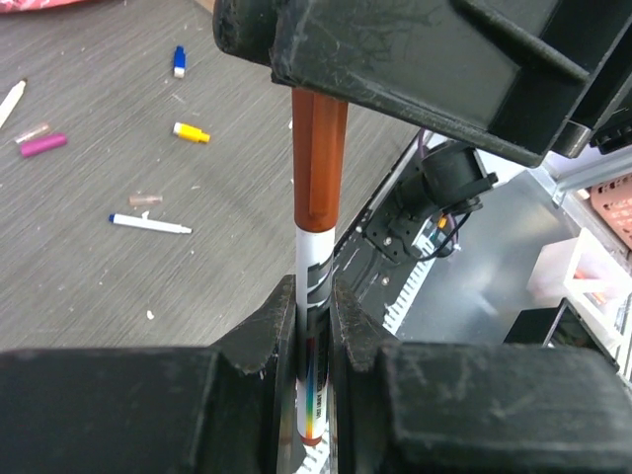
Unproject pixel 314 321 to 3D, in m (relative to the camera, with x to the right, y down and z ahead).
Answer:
(-0.001, 0.024, 0.113)

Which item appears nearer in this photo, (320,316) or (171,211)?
(320,316)

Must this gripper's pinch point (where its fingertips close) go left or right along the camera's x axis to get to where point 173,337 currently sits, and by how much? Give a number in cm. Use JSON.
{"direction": "left", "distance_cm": 14.7}

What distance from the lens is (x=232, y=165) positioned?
476mm

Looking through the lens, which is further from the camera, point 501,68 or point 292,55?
point 501,68

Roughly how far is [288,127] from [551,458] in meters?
0.525

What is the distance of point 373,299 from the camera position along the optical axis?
51.4 cm

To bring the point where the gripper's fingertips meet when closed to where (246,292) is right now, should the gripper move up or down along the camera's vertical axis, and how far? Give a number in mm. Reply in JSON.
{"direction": "down", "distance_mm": 45}

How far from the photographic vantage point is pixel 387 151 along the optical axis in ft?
1.939

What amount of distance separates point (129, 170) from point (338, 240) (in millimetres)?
263

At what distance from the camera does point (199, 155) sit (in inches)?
18.15

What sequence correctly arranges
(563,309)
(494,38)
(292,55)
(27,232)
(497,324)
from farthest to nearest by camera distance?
(497,324) → (563,309) → (27,232) → (494,38) → (292,55)

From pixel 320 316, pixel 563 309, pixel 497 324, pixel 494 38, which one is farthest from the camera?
pixel 497 324

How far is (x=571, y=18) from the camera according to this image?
0.092m

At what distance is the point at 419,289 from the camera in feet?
1.808

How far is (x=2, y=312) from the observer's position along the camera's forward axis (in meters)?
0.346

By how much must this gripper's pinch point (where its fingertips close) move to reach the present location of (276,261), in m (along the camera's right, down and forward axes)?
(-0.046, 0.010, 0.322)

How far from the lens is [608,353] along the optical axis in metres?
0.590

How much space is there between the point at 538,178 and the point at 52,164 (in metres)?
0.779

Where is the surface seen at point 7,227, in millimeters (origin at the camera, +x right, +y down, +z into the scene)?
(-293, -11, 363)

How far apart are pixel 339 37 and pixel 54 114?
0.448 meters

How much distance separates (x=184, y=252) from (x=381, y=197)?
0.934 ft

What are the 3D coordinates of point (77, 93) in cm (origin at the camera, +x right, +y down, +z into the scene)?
(-26.1, -15.9, 41.8)

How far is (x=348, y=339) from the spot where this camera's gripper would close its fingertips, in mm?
65

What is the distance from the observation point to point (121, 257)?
1.310 ft

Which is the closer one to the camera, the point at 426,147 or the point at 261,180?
the point at 261,180

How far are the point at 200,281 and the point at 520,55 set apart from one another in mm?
391
